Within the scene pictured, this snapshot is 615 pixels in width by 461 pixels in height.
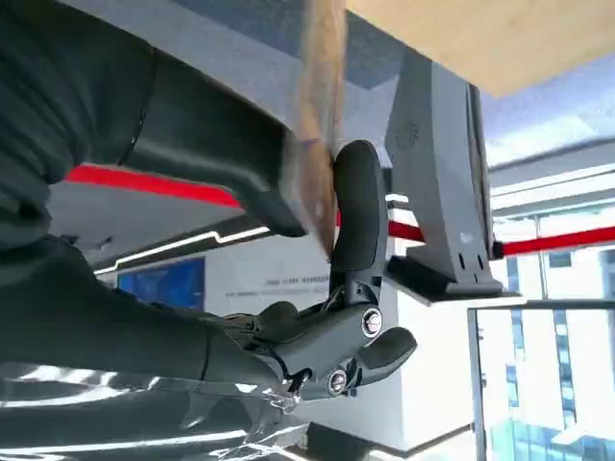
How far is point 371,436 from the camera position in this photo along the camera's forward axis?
131.05 inches

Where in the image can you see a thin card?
(321, 124)

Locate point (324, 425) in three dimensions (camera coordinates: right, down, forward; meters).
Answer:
(0.157, 1.778, 3.747)

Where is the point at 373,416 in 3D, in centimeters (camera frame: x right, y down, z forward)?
(53.9, 151.7, 333.3)

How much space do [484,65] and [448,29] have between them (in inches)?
3.78

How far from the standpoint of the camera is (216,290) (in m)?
5.582

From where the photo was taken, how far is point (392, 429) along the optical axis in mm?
3182

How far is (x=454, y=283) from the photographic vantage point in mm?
1124

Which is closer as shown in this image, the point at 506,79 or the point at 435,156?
the point at 506,79

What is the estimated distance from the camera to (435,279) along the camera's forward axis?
115.4 cm

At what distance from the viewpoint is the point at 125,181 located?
82.8 cm

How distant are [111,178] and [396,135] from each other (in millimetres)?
908

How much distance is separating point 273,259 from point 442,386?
2179 millimetres

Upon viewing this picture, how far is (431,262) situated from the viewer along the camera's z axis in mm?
1211

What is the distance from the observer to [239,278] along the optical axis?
515.2cm

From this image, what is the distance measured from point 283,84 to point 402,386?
2357mm

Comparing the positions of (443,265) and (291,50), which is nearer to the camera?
(443,265)
